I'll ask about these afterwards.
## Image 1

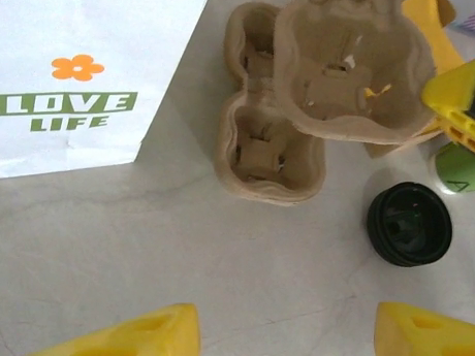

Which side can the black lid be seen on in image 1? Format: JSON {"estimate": "right"}
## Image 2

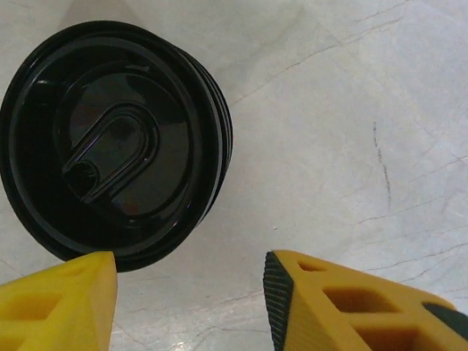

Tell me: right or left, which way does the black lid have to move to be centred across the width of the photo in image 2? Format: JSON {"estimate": "right"}
